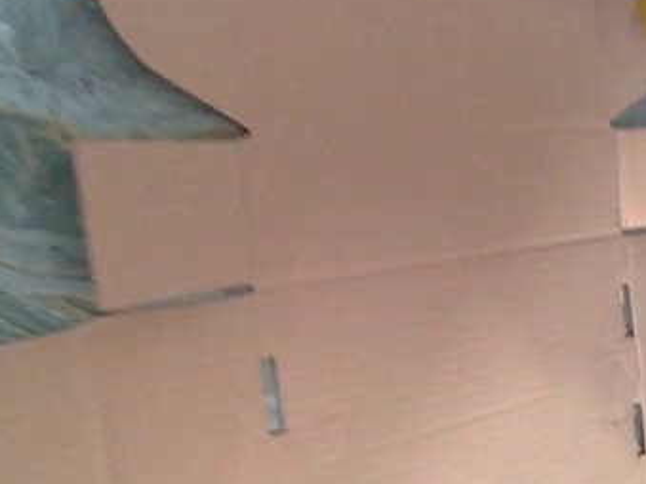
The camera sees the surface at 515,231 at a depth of 0.242 m.
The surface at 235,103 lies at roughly 0.197 m from the camera.
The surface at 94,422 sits 0.175 m from the camera.
